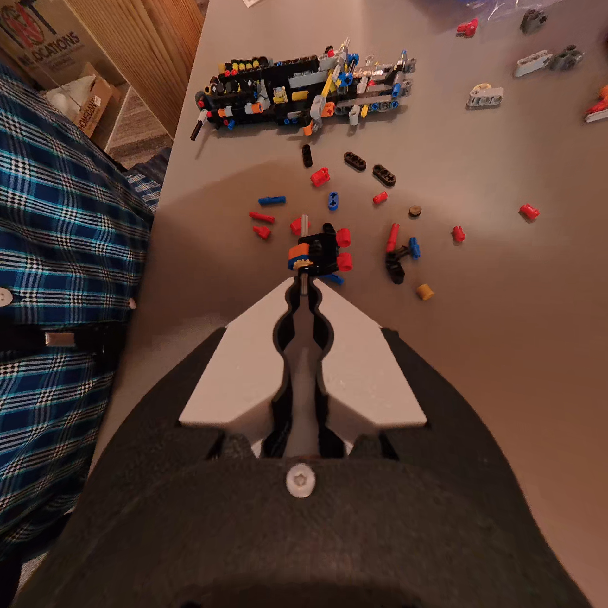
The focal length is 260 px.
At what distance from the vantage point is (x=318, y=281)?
124 mm

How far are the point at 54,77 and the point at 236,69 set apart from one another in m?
3.048

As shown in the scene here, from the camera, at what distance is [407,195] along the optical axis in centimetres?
19.1

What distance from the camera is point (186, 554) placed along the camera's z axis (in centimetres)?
4.1

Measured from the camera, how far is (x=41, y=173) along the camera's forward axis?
0.552ft

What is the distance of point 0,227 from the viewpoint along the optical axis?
14.4 cm

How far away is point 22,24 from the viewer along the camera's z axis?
176.0 cm

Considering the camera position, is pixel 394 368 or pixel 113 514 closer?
pixel 113 514

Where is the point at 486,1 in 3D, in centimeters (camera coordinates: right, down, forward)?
(16.7, -27.7, 23.3)

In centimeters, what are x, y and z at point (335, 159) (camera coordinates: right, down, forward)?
(2.7, -12.6, 22.2)

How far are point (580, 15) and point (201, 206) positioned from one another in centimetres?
35.0

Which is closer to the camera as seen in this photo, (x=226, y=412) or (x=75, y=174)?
(x=226, y=412)

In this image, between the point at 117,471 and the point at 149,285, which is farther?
the point at 149,285

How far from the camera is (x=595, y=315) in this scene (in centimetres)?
13.6

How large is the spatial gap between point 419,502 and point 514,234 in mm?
179

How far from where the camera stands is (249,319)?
0.099 m

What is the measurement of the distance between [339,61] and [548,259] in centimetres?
21.7

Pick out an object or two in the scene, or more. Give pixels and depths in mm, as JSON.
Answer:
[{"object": "small sub-assembly", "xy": [318, 248], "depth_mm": 144}, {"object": "long part-built model", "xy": [302, 89], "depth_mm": 248}, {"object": "blue plaid shirt", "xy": [59, 263], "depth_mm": 169}, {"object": "blue pin", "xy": [271, 200], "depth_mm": 218}, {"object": "grey table", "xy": [493, 329], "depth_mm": 147}, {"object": "yellow bush", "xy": [424, 291], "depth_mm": 157}]
